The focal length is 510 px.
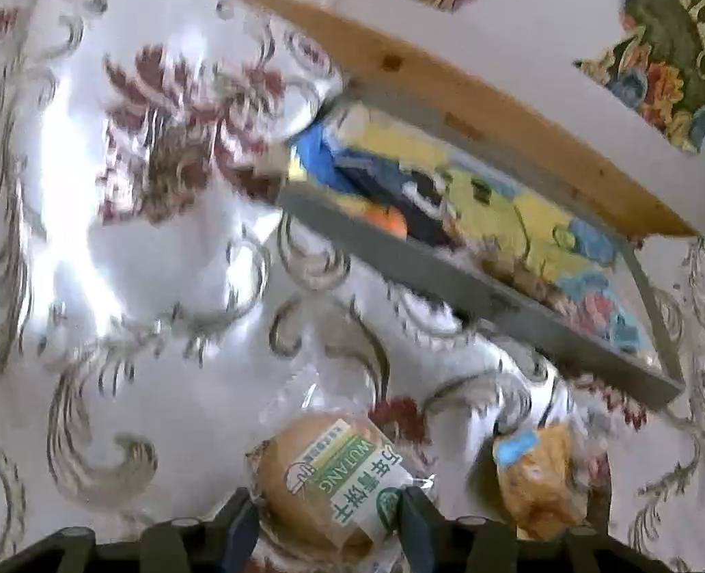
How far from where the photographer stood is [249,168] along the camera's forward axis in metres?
0.34

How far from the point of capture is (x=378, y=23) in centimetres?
56.4

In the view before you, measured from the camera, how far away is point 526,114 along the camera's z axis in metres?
0.55

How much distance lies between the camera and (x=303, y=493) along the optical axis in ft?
0.45

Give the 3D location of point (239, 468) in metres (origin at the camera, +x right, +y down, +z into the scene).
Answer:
(-0.054, 0.086, 0.228)

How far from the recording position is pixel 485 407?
28.1 centimetres

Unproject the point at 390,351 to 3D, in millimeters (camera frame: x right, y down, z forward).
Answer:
(21, 35, 272)

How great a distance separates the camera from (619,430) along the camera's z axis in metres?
0.32

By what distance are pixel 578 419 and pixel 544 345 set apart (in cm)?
6.6

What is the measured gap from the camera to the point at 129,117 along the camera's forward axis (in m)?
0.29

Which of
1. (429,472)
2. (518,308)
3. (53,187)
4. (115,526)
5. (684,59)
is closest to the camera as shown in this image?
(115,526)

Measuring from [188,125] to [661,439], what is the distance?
1.377ft

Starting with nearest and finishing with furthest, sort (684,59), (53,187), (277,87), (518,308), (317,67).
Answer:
(53,187) → (518,308) → (277,87) → (317,67) → (684,59)

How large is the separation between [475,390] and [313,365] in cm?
9.2

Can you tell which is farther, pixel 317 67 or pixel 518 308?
pixel 317 67

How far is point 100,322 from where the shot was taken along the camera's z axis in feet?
0.77

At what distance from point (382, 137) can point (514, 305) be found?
0.834 ft

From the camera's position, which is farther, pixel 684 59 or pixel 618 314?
pixel 684 59

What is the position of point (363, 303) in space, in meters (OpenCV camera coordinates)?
(0.006, 0.009, 0.270)

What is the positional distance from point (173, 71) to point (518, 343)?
1.016 ft

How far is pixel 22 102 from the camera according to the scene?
0.23m

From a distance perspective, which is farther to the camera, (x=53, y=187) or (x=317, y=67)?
(x=317, y=67)

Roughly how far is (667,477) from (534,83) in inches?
19.25
